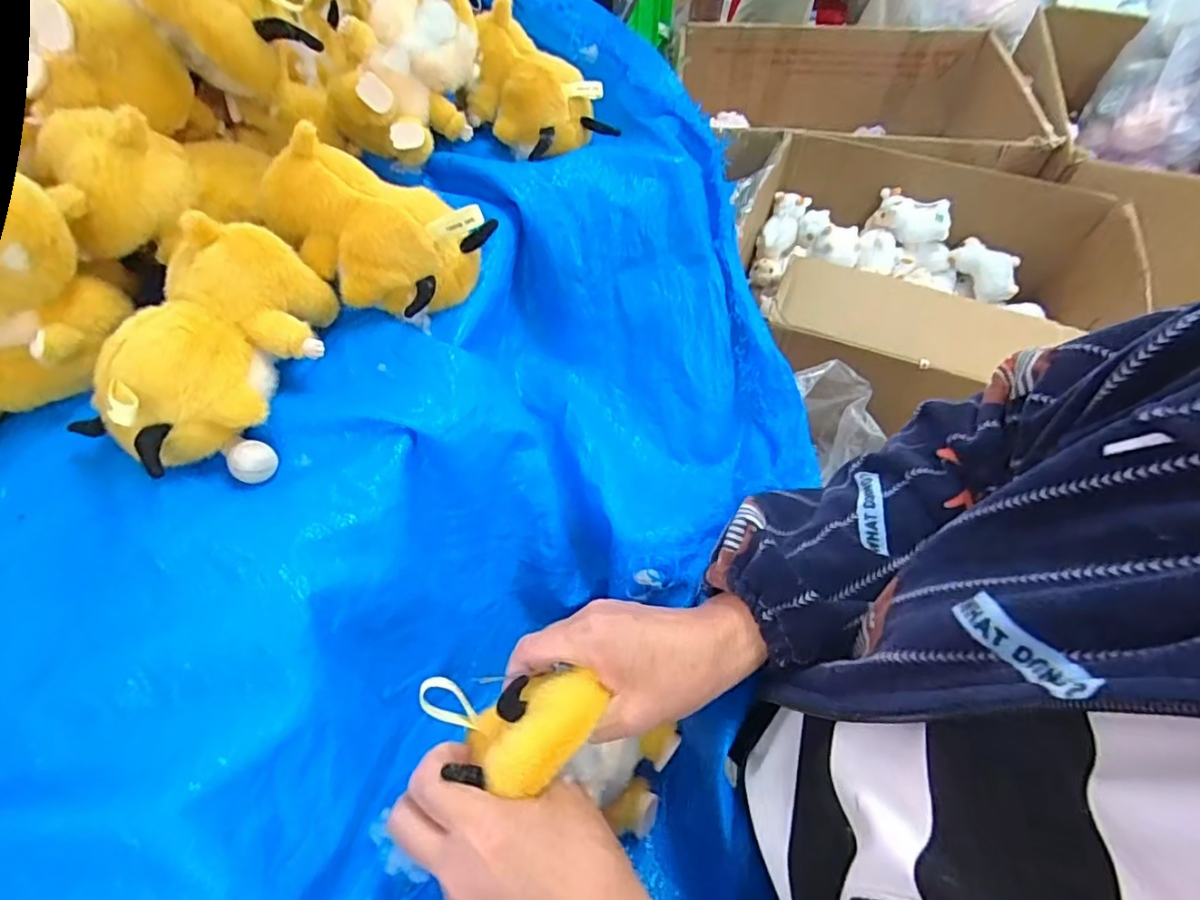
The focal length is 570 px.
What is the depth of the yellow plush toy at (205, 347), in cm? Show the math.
Edges: (262, 226), (158, 476)
Physical size ≈ 15.7 cm
Size in pixels = sqrt((262 - 158)^2 + (476 - 226)^2) = 271 px
Distance = focal length * physical size / size in pixels = 570 * 15.7 / 271 = 33.0 cm
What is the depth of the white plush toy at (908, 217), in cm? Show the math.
Edges: (868, 217), (949, 235)
Physical size ≈ 15.2 cm
Size in pixels = sqrt((949 - 868)^2 + (235 - 217)^2) = 83 px
Distance = focal length * physical size / size in pixels = 570 * 15.2 / 83 = 104.4 cm
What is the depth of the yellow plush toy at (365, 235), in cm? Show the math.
Edges: (263, 176), (477, 283)
Physical size ≈ 16.3 cm
Size in pixels = sqrt((477 - 263)^2 + (283 - 176)^2) = 239 px
Distance = focal length * physical size / size in pixels = 570 * 16.3 / 239 = 38.9 cm
